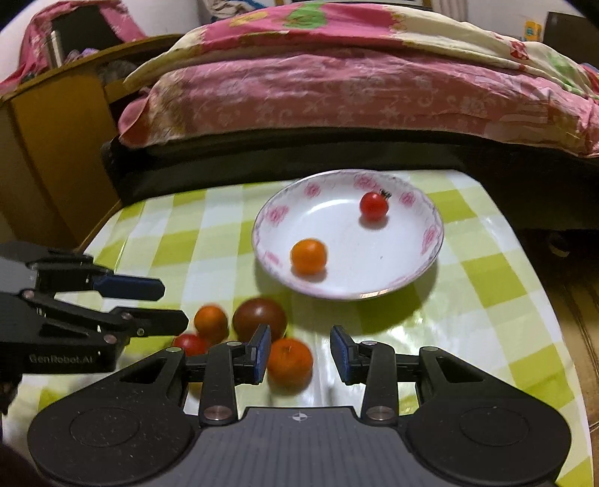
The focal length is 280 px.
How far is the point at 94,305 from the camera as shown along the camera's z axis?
0.863 feet

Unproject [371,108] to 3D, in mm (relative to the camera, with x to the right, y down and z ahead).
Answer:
(92, -202, 309)

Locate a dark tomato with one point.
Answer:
(259, 319)

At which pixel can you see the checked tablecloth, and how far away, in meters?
(487,285), 0.217 meters

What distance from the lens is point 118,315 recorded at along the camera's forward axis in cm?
13.0

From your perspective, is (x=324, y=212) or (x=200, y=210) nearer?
(x=324, y=212)

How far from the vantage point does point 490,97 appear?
0.857 ft

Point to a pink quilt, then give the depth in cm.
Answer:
(337, 94), 30.2 cm

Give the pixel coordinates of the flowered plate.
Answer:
(431, 240)

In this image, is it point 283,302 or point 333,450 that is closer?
point 333,450

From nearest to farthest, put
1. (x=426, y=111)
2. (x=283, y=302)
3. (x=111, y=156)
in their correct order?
1. (x=283, y=302)
2. (x=426, y=111)
3. (x=111, y=156)

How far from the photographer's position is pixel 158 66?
1.064ft

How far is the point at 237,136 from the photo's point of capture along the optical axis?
0.358 m

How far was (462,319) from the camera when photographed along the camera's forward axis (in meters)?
0.202

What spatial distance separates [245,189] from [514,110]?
0.413 meters

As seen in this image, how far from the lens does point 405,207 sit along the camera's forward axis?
283mm

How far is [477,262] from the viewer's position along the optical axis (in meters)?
0.237

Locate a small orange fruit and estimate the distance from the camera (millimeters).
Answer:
(309, 257), 242 millimeters

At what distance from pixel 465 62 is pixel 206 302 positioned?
46.0cm

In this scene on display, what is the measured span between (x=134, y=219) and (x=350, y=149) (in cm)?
33.5

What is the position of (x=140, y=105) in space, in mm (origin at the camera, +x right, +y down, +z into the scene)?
(-251, -249, 327)

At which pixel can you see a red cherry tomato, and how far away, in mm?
[191, 345], 201 mm

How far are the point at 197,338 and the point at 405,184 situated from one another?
262 mm
